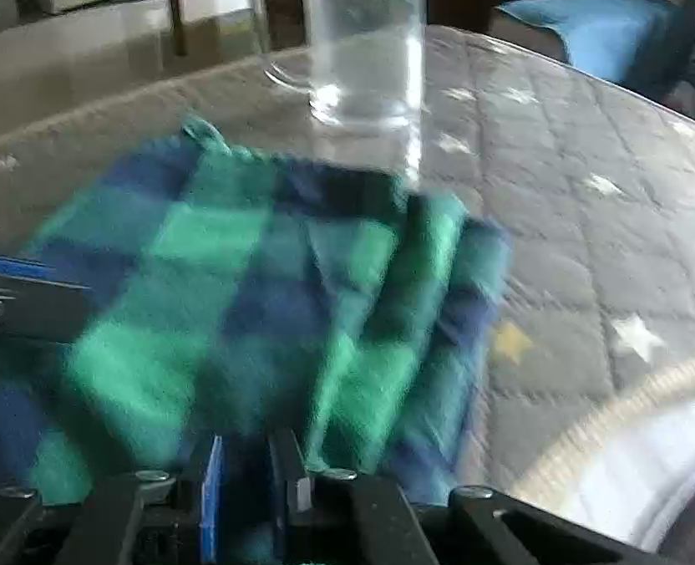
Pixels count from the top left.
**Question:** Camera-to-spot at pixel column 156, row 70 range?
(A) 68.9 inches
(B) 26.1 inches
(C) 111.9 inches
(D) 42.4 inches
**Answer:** (C) 111.9 inches

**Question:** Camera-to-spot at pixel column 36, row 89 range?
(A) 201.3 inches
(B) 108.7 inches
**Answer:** (B) 108.7 inches

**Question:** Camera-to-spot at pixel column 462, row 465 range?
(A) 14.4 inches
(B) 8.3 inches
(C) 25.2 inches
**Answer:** (B) 8.3 inches

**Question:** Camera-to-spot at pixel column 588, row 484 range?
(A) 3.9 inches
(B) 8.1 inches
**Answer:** (B) 8.1 inches

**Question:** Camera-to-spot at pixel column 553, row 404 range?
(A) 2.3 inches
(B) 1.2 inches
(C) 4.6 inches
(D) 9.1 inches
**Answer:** (D) 9.1 inches

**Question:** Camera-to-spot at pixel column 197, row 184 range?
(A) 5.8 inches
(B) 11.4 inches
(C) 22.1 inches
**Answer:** (B) 11.4 inches

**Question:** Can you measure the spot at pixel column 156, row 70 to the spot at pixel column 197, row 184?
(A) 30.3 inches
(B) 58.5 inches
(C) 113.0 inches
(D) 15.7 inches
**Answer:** (C) 113.0 inches

